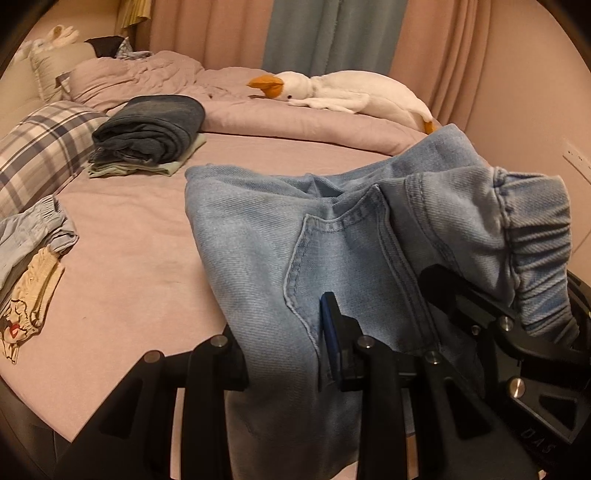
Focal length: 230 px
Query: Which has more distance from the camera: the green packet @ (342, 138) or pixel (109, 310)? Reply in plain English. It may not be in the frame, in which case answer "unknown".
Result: unknown
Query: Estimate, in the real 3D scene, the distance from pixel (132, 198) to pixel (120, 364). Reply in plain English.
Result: That's roughly 10.6 inches.
